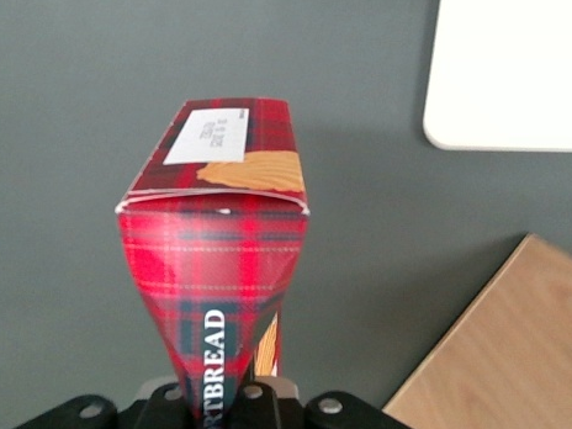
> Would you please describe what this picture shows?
A red tartan shortbread box is at a black gripper above a grey surface, with a white rounded-corner object and the corner of a wooden object off to the right.
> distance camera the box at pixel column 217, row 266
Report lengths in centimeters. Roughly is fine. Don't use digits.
Ten centimetres.
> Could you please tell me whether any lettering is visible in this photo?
Yes, there is some lettering visible in the photo.
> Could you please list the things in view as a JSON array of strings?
["red tartan box", "black gripper", "white object with a rounded corner", "light brown wooden object", "grey surface"]
